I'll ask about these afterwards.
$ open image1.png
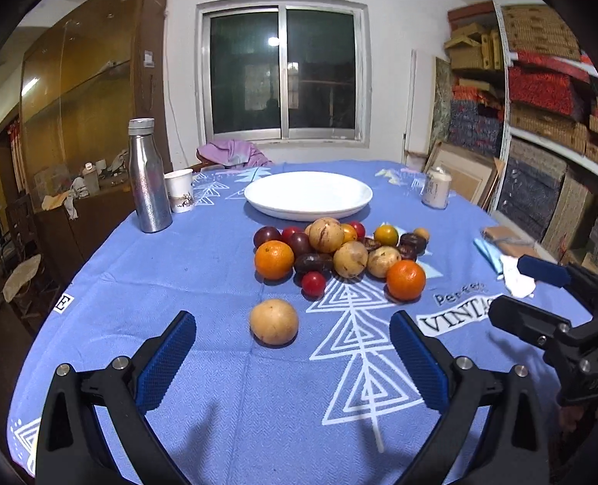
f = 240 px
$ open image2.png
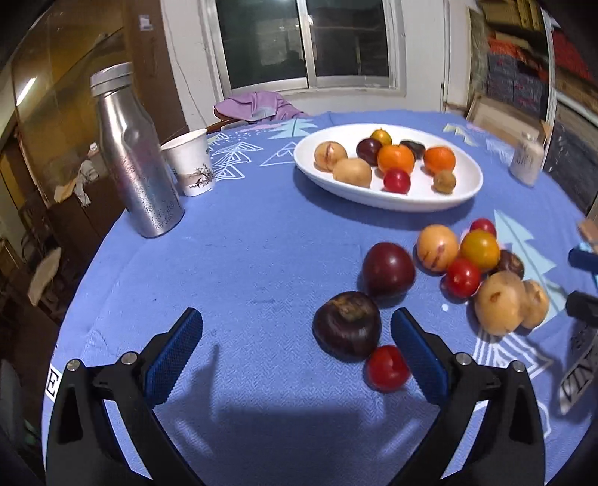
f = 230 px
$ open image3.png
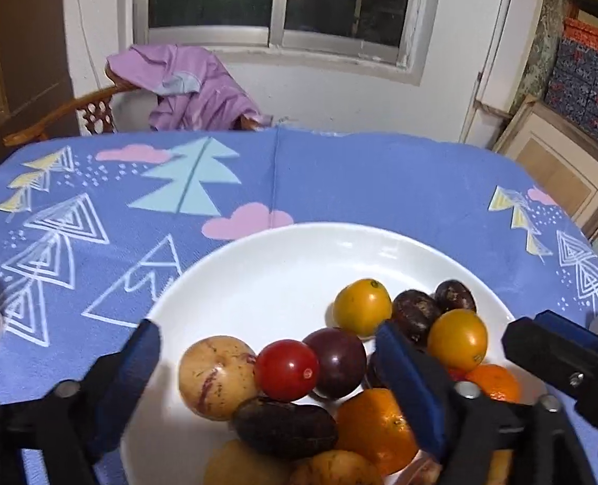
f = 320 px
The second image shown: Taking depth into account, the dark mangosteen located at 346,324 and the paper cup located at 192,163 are 277 millimeters apart.
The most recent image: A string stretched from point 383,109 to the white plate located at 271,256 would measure 1190 millimeters.
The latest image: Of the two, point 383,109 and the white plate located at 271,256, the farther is point 383,109.
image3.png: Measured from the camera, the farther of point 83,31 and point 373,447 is point 83,31.
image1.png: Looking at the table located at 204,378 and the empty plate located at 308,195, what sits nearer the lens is the table.
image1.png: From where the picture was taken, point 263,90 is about 1409 millimeters away.
